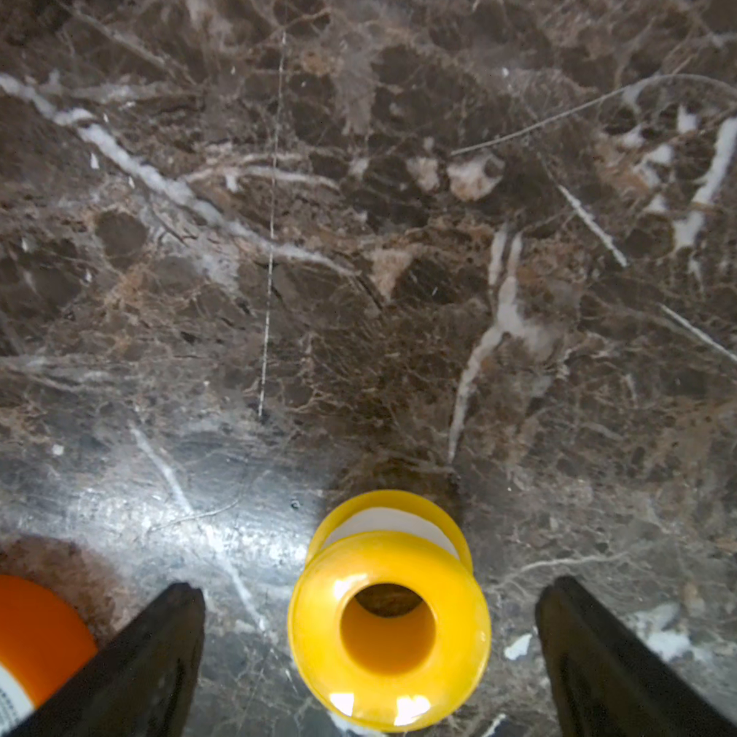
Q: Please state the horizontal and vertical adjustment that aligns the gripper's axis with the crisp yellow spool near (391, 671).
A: 0.5 cm to the right; 4.0 cm down
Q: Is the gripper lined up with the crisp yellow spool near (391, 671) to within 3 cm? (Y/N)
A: N
